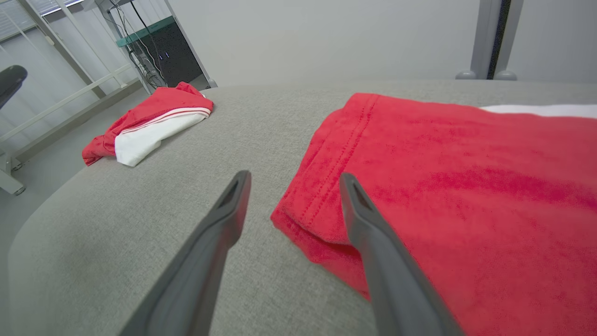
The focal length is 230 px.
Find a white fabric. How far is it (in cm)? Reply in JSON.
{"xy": [137, 140], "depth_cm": 34.4}
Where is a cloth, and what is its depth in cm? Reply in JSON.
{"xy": [177, 106], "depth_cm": 38.6}
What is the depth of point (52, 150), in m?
1.995
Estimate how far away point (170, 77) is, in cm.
190.3
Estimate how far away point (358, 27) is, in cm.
55.1
